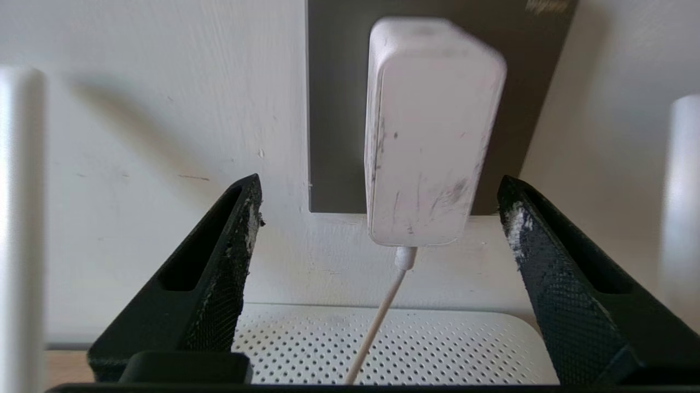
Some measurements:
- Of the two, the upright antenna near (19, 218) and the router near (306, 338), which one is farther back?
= router
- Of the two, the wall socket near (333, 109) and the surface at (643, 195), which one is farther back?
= surface at (643, 195)
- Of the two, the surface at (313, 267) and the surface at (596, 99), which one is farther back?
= surface at (313, 267)
